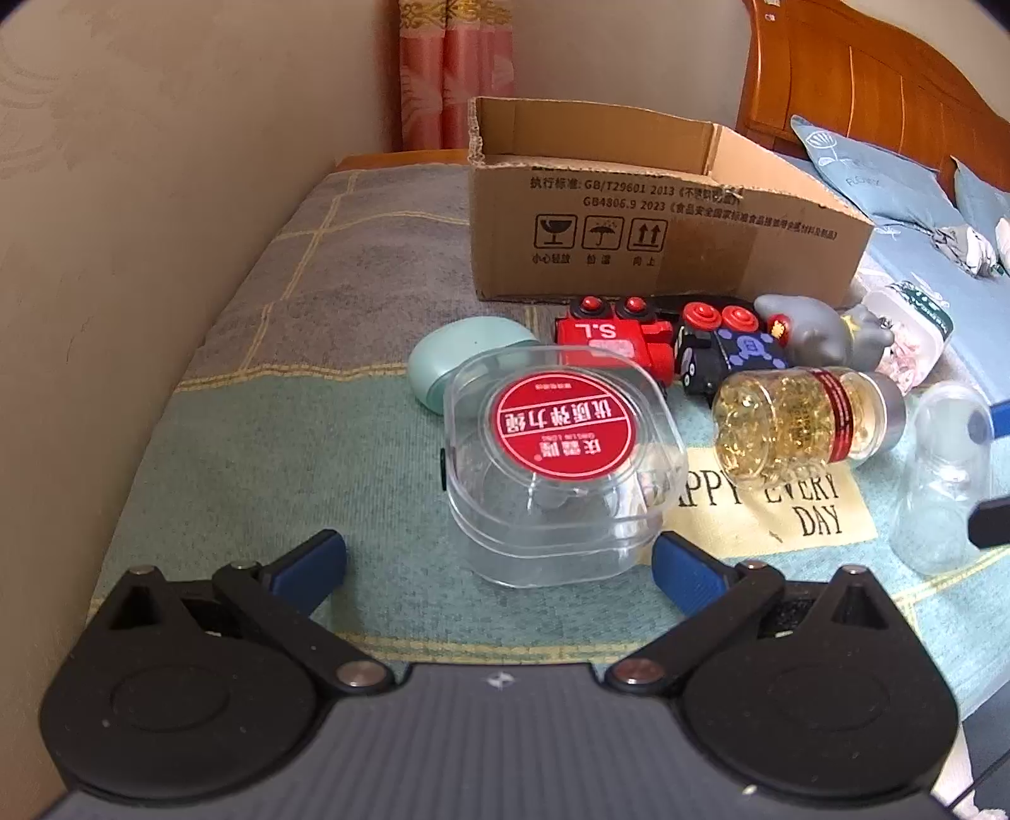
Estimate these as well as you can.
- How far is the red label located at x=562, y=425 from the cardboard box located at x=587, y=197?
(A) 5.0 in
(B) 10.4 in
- (A) 5.0 in
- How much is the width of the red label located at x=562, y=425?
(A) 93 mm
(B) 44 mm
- (B) 44 mm
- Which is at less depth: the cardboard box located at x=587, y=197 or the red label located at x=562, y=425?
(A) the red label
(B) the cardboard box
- (A) the red label
